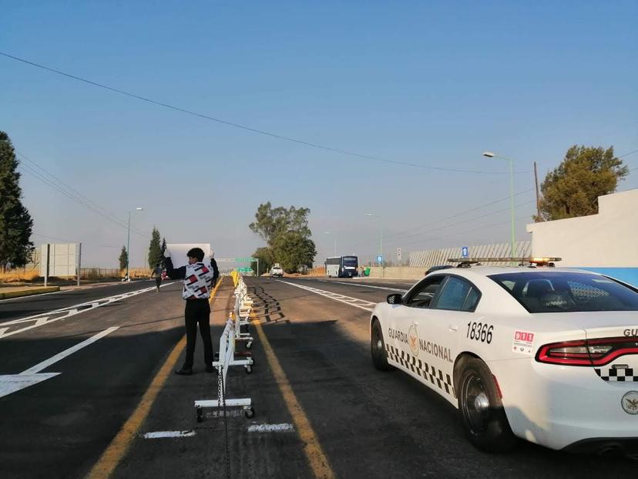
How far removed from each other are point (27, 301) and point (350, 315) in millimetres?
16609

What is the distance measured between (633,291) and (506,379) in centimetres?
183

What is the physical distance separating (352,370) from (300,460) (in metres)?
3.37

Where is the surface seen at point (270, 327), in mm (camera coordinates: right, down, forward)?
(-1201, 2156, 12227)

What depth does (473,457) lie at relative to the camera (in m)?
3.97

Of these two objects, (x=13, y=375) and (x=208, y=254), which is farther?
(x=208, y=254)

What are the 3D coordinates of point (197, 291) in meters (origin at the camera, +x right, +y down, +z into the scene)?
(-1.72, 0.73, 7.07)

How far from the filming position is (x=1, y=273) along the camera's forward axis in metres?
43.7

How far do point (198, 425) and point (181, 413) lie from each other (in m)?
0.44

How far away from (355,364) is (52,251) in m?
35.3

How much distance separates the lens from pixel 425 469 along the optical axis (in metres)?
3.73

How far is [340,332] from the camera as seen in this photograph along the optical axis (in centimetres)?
1109

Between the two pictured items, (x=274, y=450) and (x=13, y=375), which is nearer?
(x=274, y=450)

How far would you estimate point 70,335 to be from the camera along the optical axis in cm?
1094

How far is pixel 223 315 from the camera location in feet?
49.4

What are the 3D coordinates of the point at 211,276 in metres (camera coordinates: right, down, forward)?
(-1.57, 0.54, 7.26)

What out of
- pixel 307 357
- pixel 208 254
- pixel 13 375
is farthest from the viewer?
pixel 208 254

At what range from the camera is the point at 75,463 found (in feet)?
12.8

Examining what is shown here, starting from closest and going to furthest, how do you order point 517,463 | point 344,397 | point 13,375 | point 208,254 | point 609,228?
point 517,463 → point 344,397 → point 13,375 → point 208,254 → point 609,228

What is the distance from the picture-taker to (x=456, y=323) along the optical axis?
14.9 ft

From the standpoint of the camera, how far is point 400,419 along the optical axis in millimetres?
4949

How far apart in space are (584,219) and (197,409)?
30.8 metres

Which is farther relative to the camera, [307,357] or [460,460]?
[307,357]
